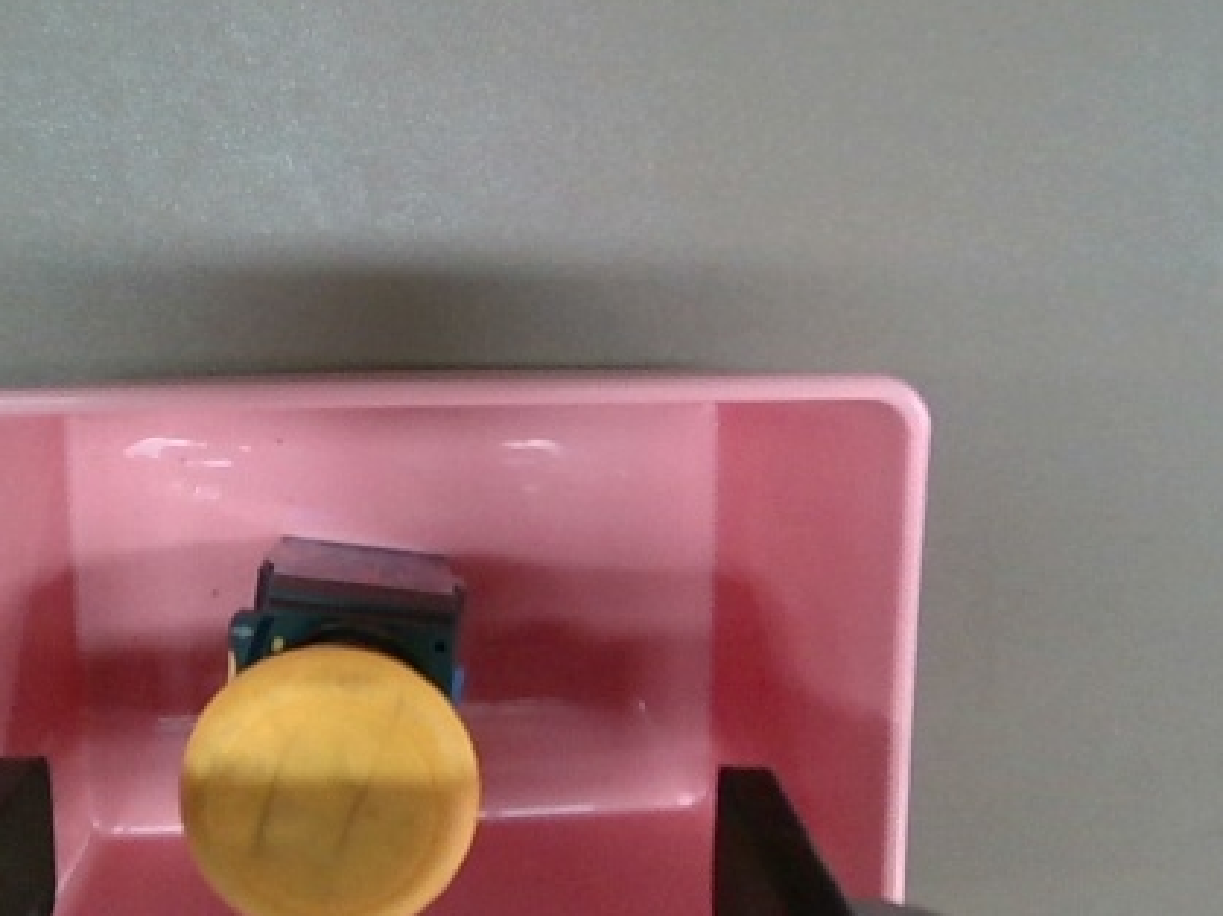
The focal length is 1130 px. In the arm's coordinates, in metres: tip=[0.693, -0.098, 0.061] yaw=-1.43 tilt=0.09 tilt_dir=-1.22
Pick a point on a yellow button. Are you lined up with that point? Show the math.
Yellow button: at (325, 794)
Where the gripper would land: (394, 794)
Gap right in the image ≈ -0.009 m
Gap up in the image ≈ 0.010 m
Image right, in the arm's axes = (cos(yaw), sin(yaw)) = (cos(-1.43), sin(-1.43)) = (0.140, -0.990)
Image up, in the arm's axes = (-sin(yaw), cos(yaw)) = (0.990, 0.140)
Move = gap right × image right + gap up × image up = -0.009 × (0.140, -0.990) + 0.010 × (0.990, 0.140) = (0.009, 0.010) m
New position = tip + move = (0.693, -0.098) + (0.009, 0.010) = (0.702, -0.088) m
Length of the move = √(0.009² + 0.010²) = 0.013 m
Lined up (within 0.02 m)? 0.013 < 0.02, so yes
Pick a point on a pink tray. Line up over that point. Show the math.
Pink tray: at (809, 526)
Where the gripper would land: (394, 794)
Gap right in the image ≈ 0.070 m
Gap up in the image ≈ 0.032 m
Image right, in the arm's axes = (cos(yaw), sin(yaw)) = (cos(-1.43), sin(-1.43)) = (0.140, -0.990)
Image up, in the arm's axes = (-sin(yaw), cos(yaw)) = (0.990, 0.140)
Move = gap right × image right + gap up × image up = 0.070 × (0.140, -0.990) + 0.032 × (0.990, 0.140) = (0.041, -0.065) m
New position = tip + move = (0.693, -0.098) + (0.041, -0.065) = (0.734, -0.163) m
Length of the move = √(0.041² + (-0.065)²) = 0.077 m
Lined up before the move (within 0.02 m)? 0.077 ≥ 0.02, so no
